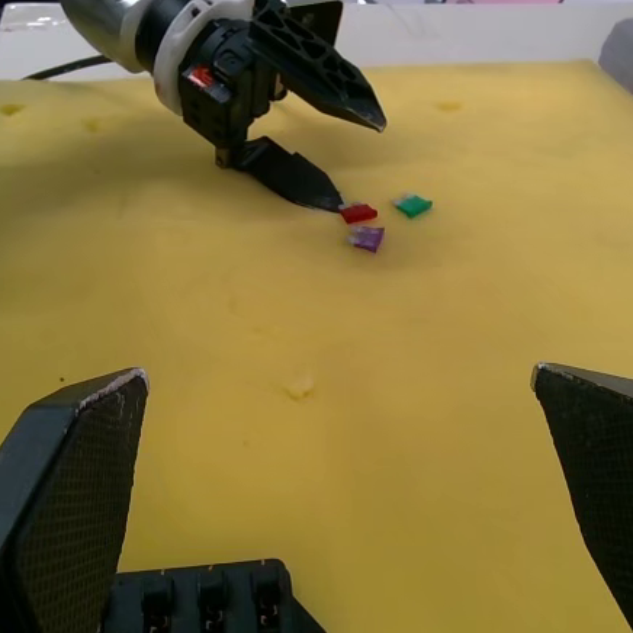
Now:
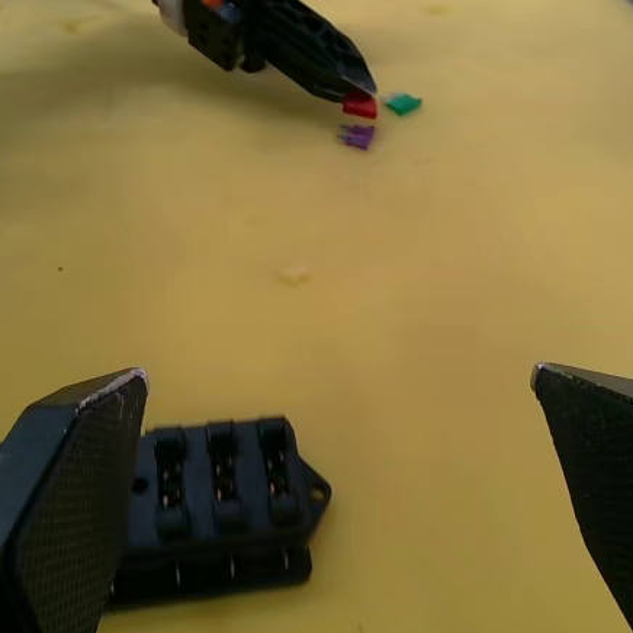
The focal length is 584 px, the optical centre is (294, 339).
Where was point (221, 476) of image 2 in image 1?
[211, 632]
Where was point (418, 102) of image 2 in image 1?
[429, 204]
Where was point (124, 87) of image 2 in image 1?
[137, 186]
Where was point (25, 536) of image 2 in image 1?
on the gripper
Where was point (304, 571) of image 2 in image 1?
out of view
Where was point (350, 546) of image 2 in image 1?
out of view
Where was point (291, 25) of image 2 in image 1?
moved
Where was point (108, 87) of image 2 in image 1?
[121, 186]
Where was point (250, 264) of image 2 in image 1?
[254, 377]
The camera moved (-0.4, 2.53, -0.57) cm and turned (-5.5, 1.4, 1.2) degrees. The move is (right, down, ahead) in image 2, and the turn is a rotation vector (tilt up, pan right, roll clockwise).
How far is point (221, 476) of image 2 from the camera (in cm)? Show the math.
In image 1: (211, 632)
Lens distortion: small
Without the rotation = (211, 632) rotated by (5.5, -1.4, -1.2) degrees = (206, 567)
Shift in y = 567 − 476 = 91 px
Pixels from centre = 567 − 339 = 228 px
Depth = (focal length × move down − pixels from centre × move ahead) ÷ shift = (584 × 2.53 − 228 × (-0.57)) ÷ 91 = (1477.52 − (-129.96)) ÷ 91 = 1607.48 ÷ 91 = 17.7 cm
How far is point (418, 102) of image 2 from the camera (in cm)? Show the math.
In image 1: (429, 204)
Lens distortion: small
Without the rotation = (429, 204) rotated by (5.5, -1.4, -1.2) degrees = (414, 142)
Shift in y = 142 − 102 = 40 px
Pixels from centre = 142 − 339 = -197 px
Depth = (focal length × move down − pixels from centre × move ahead) ÷ shift = (584 × 2.53 − (-197) × (-0.57)) ÷ 40 = (1477.52 − 112.29) ÷ 40 = 1365.23 ÷ 40 = 34.1 cm
